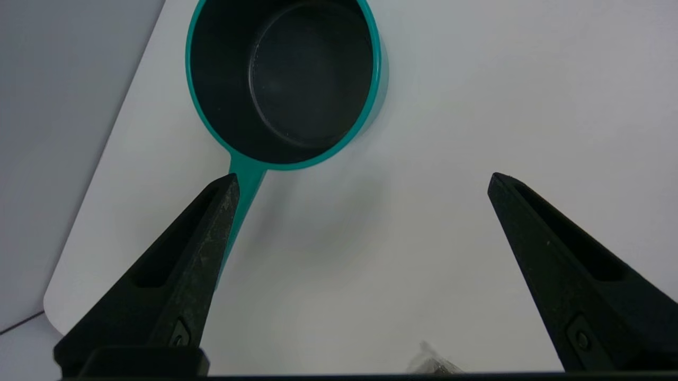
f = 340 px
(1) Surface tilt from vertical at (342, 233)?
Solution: Approximately 90 deg
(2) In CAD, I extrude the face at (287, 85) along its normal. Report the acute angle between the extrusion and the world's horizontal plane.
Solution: Approximately 86 deg
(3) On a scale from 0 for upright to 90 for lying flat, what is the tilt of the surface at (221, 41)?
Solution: Approximately 3 deg
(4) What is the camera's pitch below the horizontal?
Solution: Approximately 70 deg
